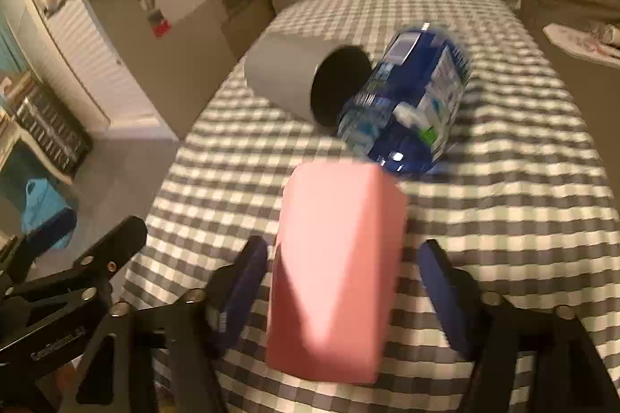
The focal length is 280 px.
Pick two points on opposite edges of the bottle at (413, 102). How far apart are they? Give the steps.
Real size ≈ 5.8 cm
Endpoints: (372, 72), (450, 128)
Size in the image = √((450 − 372)² + (128 − 72)²) = 96 px
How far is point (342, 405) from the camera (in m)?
0.108
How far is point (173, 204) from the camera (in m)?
0.215
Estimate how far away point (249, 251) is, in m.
0.099
